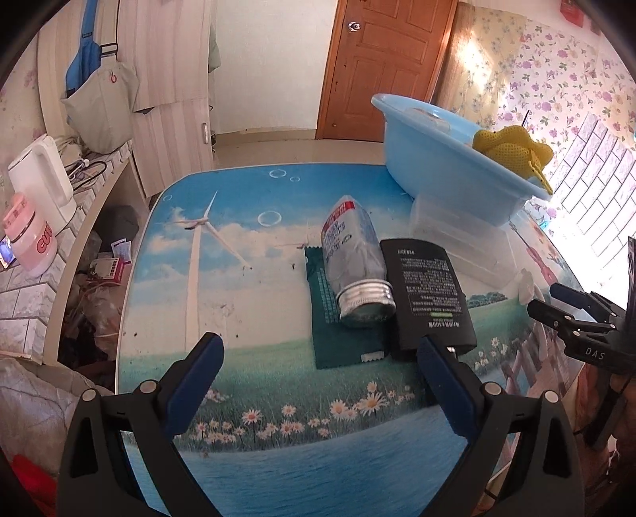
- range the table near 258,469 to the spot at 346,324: 9.8 cm
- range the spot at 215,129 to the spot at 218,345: 166.2 cm
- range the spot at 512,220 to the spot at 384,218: 25.4 cm
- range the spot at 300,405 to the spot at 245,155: 151.4 cm
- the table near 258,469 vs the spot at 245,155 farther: the spot at 245,155
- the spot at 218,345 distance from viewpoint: 10.0 cm
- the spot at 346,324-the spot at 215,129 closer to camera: the spot at 346,324
